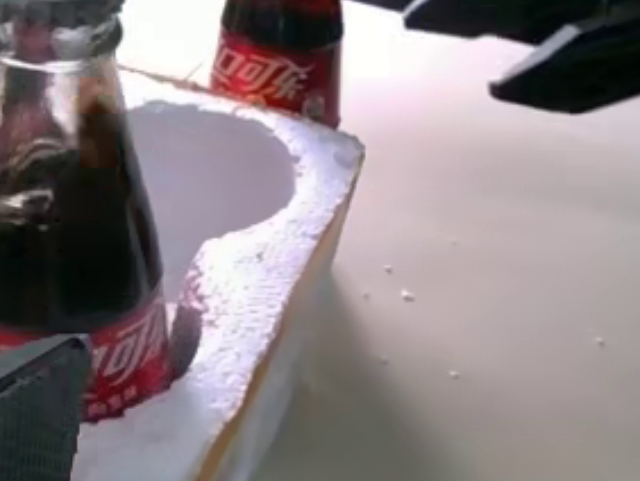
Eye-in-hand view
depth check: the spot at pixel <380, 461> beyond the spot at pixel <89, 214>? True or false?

true

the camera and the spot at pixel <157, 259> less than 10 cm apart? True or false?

false

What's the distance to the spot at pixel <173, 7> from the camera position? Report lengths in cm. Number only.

60

